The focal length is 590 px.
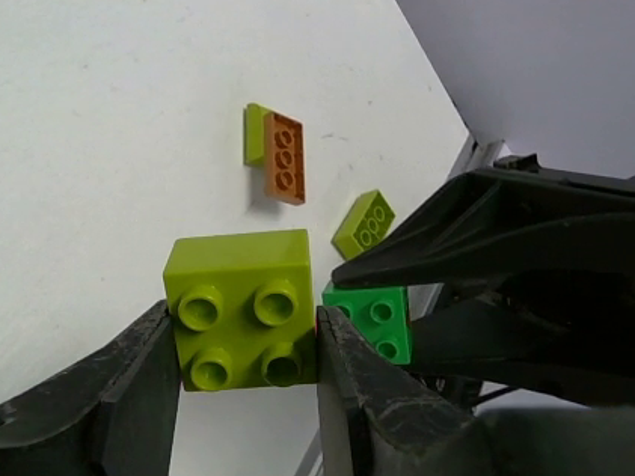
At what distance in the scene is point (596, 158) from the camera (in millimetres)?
756

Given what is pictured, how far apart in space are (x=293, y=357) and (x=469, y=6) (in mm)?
662

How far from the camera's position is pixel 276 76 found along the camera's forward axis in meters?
0.49

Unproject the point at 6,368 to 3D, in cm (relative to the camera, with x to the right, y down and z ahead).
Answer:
(-15.8, 6.6, 28.7)

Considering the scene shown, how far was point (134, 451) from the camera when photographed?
0.304ft

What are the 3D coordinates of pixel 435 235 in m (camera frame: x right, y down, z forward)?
(0.049, -0.001, 0.254)

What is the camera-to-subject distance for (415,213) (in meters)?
0.27

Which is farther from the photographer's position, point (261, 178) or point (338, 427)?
point (261, 178)

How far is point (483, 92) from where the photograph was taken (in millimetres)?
756

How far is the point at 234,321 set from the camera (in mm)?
127

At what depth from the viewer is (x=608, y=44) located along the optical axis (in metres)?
0.67

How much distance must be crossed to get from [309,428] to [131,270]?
18.4 centimetres

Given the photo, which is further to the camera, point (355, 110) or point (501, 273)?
point (355, 110)

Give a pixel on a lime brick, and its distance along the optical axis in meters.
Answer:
(237,283), 0.124 meters

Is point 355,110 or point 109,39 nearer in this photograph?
point 109,39

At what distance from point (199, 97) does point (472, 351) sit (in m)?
0.28

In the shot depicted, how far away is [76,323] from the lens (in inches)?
12.56

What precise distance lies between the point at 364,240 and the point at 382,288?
27.1 cm
